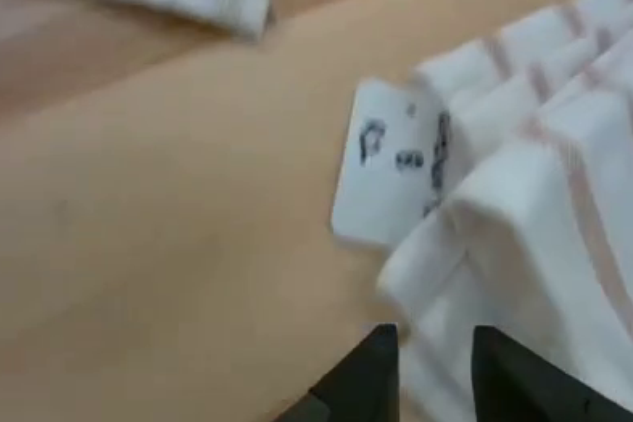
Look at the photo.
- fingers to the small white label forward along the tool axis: 51 mm
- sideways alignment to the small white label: 9 mm to the left
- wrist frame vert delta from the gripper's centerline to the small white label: 29 mm up
